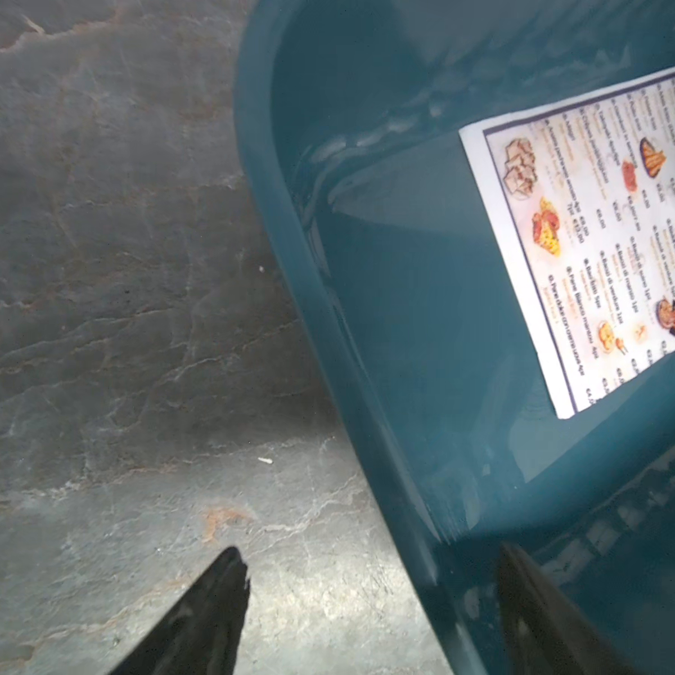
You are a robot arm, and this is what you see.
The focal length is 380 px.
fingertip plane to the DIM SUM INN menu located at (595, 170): 15.0cm
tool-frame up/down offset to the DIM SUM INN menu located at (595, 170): 7.4cm up
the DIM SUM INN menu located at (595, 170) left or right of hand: right
